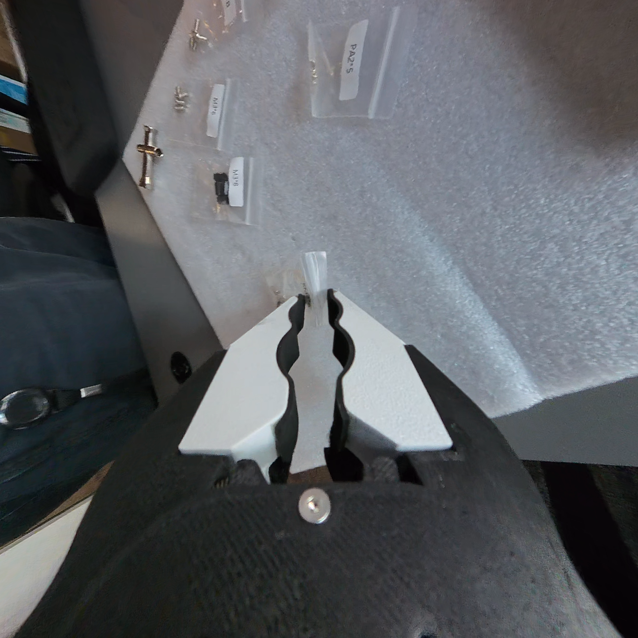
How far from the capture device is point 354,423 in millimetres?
69

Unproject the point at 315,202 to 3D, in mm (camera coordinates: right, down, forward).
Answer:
(-2, -67, 154)

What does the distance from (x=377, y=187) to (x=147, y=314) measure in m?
0.259

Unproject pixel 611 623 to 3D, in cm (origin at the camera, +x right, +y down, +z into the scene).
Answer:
(37.1, 38.7, 33.9)

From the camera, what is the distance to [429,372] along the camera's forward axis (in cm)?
8.5

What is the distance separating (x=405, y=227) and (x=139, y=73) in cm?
25.7

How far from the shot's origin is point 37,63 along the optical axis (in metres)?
0.262

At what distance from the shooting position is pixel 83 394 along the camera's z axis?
0.228m

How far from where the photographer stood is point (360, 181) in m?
0.139

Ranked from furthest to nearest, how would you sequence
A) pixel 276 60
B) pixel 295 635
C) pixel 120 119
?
pixel 120 119 → pixel 276 60 → pixel 295 635

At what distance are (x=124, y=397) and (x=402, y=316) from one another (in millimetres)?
284

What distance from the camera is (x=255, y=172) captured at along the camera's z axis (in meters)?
0.172

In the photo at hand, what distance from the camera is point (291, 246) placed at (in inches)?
6.59

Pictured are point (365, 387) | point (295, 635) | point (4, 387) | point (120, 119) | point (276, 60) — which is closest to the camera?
point (295, 635)

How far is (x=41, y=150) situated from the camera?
37.07 inches

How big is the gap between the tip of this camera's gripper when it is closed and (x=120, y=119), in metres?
0.259

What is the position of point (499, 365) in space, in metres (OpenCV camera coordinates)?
(0.081, 0.021, 0.121)

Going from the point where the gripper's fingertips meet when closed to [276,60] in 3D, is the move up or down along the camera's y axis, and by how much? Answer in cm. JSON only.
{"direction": "up", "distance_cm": 13.2}

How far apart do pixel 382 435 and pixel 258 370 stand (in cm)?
4.2

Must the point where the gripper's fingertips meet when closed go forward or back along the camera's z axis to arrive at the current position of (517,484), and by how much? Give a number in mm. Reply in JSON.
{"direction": "back", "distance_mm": 96}

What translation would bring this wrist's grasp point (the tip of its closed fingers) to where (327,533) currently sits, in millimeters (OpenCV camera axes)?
(3, 51, -106)

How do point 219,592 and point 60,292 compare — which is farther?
point 60,292

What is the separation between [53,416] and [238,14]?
309mm

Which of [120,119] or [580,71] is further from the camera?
[120,119]

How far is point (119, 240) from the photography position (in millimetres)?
279

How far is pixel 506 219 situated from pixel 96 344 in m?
0.336
